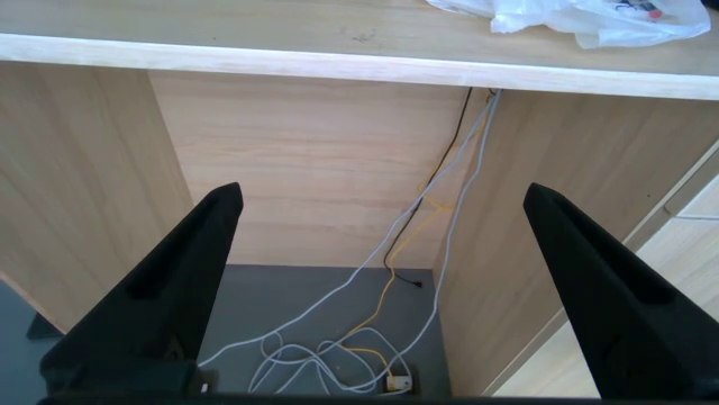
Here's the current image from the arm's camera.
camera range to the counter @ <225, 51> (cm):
26.3
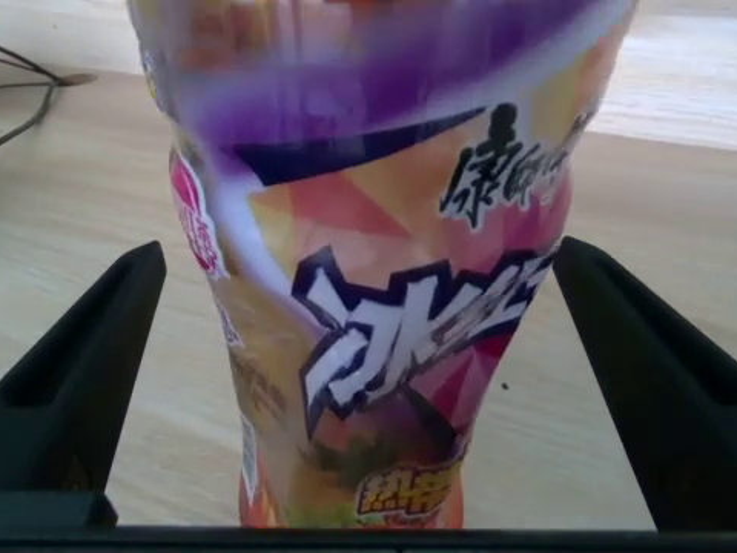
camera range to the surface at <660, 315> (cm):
9.9
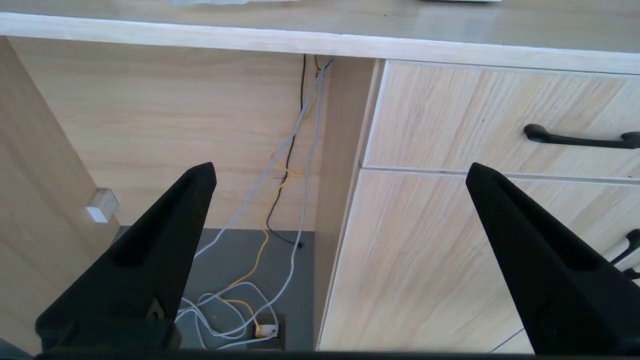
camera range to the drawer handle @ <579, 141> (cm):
34.4
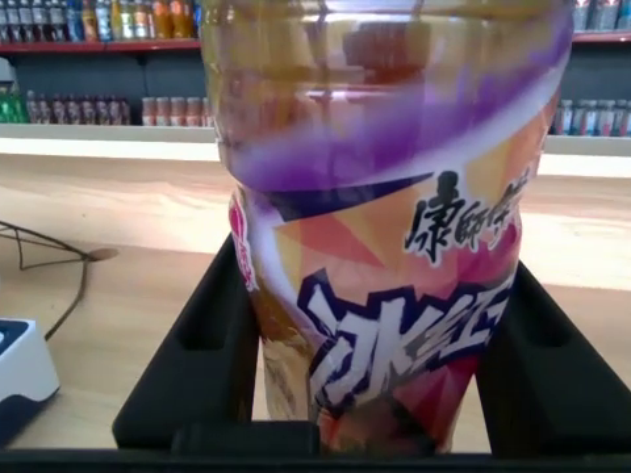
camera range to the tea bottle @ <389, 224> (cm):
6.5
